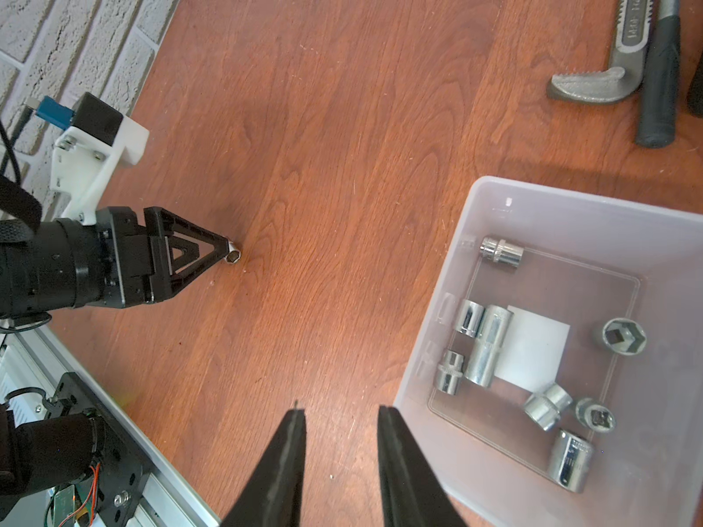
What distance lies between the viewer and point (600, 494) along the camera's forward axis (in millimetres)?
163

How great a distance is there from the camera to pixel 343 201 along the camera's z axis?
11.13 inches

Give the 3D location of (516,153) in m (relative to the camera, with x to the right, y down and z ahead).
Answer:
(0.126, -0.079, 0.229)

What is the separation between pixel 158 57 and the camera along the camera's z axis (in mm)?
496

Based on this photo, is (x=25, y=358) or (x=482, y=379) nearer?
(x=482, y=379)

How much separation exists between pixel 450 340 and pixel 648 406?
100mm

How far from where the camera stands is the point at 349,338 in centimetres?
24.9

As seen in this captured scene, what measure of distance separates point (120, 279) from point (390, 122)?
0.254m

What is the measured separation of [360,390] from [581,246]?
0.176 meters

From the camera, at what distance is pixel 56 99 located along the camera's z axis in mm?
462

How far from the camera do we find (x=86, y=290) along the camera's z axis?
0.201m

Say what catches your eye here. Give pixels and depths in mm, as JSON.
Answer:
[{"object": "hammer handle", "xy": [659, 92], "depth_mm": 192}, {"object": "translucent storage box", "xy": [542, 281], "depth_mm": 202}, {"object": "pipe wrench", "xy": [592, 81], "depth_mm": 208}]

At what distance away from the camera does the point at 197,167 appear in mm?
389

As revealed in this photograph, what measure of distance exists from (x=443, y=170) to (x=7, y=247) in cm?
30.2

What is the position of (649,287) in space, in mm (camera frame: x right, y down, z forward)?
(174, 13, 177)

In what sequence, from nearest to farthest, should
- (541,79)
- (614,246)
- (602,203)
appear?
(602,203) < (614,246) < (541,79)

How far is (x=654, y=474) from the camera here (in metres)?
0.132

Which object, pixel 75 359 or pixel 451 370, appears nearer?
pixel 451 370
